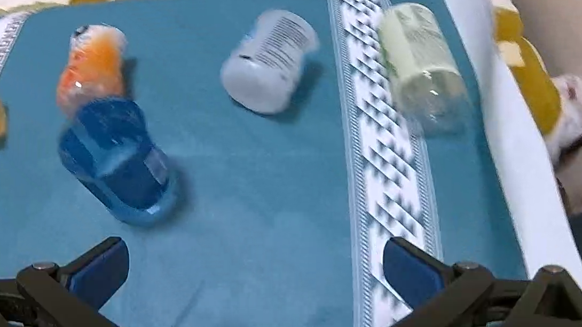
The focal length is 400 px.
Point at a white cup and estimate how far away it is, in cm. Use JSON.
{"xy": [261, 75], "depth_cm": 30.2}
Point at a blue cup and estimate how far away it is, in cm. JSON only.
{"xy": [107, 148], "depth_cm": 28.7}
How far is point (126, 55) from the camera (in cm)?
39.6
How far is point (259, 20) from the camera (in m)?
0.332
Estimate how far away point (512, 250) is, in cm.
25.8
